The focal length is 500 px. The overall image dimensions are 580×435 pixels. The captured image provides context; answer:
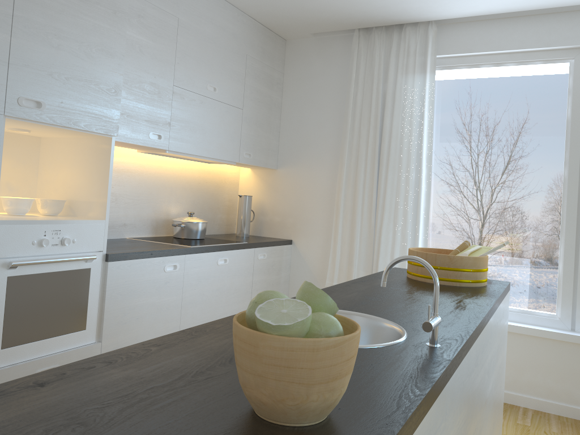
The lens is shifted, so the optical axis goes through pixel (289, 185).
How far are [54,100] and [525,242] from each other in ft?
10.2

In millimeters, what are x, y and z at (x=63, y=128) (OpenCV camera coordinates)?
(-1045, -263, 2310)

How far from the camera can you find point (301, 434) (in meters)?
0.72

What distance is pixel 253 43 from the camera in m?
3.99

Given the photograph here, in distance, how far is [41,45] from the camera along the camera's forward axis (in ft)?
7.09

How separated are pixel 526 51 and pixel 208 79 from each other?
2.26 meters

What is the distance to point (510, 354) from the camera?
11.4 ft

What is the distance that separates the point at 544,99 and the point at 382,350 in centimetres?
301

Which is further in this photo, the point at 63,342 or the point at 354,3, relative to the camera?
the point at 354,3

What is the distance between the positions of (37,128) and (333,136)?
93.9 inches

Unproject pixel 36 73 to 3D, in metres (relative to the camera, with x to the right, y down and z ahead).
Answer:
(-1.09, -0.48, 2.15)

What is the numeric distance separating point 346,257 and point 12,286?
8.11 ft

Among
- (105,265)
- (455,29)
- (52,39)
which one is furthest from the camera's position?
(455,29)

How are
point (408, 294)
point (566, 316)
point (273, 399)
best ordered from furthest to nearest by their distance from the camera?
point (566, 316) → point (408, 294) → point (273, 399)

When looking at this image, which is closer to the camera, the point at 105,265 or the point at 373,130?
the point at 105,265

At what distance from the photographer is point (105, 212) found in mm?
2546

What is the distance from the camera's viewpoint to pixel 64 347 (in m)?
2.36

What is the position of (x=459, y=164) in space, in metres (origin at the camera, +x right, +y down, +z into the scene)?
(1.28, -0.16, 3.78)

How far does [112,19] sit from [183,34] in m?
0.80

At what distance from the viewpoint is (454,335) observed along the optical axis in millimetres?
1361

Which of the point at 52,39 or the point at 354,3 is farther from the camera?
the point at 354,3

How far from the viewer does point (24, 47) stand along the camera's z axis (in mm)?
2096

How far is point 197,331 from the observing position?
4.01ft
